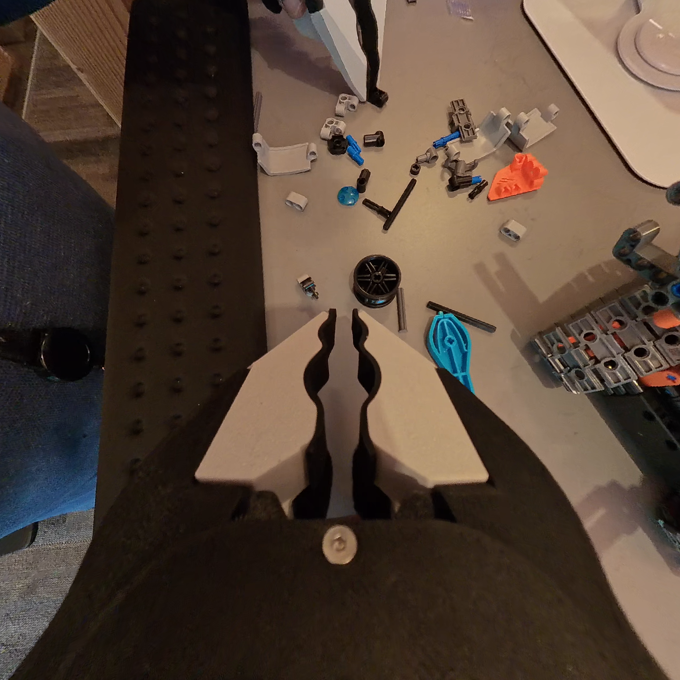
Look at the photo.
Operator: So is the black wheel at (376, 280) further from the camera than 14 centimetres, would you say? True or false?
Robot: True
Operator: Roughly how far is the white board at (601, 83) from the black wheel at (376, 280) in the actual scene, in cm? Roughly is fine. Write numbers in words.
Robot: Twenty-six centimetres
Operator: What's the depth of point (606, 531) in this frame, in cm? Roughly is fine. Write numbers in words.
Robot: Seventeen centimetres
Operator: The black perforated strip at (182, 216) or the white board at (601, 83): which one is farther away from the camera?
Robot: The white board
